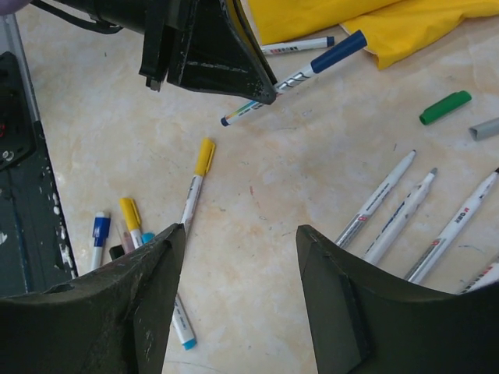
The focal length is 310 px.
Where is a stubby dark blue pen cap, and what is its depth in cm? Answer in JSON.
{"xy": [355, 42], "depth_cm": 21.2}
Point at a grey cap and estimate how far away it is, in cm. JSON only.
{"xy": [487, 128], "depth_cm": 25.3}
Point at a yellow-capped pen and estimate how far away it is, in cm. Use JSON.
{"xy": [207, 151], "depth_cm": 32.6}
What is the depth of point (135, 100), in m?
0.39
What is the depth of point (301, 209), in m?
0.29
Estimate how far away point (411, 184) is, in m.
0.27
